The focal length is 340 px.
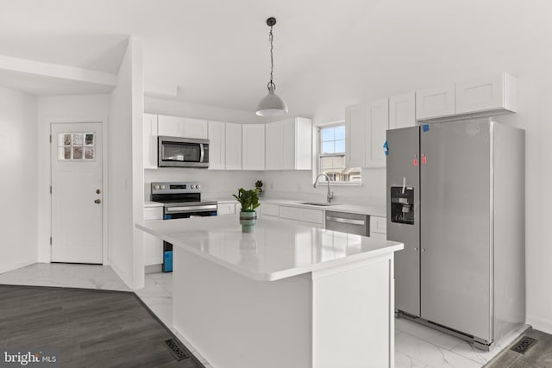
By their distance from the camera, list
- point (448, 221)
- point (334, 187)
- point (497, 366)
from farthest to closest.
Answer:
point (334, 187) → point (448, 221) → point (497, 366)

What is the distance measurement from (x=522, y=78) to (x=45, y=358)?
4.36 m

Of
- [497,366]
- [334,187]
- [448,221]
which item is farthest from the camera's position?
[334,187]

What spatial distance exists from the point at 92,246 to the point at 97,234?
0.19 m

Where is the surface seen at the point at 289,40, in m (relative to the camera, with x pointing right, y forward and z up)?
(0.17, 4.32, 1.80)

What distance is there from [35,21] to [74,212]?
2.68m

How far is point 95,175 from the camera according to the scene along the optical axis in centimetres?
497

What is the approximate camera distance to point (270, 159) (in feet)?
18.0

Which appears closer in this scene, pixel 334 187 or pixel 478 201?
pixel 478 201

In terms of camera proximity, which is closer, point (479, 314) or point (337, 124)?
point (479, 314)

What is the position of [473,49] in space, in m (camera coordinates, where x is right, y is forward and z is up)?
(1.86, 3.25, 1.27)

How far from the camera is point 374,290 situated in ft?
6.10

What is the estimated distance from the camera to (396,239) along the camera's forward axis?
3117mm

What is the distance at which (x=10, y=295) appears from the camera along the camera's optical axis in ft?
12.0

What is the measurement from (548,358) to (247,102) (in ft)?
15.9

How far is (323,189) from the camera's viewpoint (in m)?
5.11

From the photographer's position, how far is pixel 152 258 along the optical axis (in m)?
4.38

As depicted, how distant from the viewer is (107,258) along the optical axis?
494 centimetres

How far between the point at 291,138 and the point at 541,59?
9.90ft

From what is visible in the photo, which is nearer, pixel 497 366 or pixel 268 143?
pixel 497 366

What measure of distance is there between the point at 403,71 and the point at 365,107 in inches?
22.4

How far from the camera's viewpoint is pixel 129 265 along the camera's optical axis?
3.88m

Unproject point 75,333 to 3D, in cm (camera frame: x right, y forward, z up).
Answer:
(-164, 281, -122)
